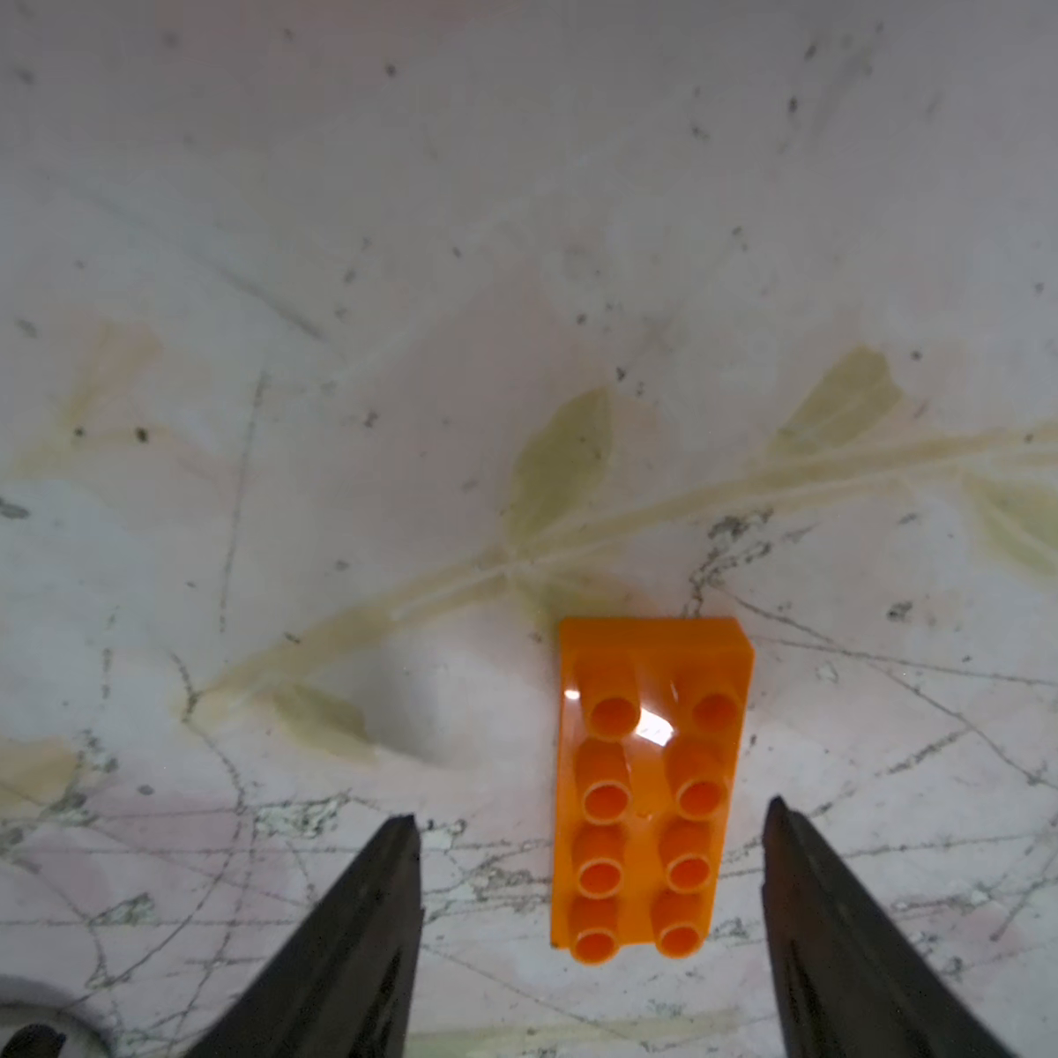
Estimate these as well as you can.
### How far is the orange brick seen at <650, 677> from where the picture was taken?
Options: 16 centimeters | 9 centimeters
9 centimeters

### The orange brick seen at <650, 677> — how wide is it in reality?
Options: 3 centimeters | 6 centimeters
3 centimeters

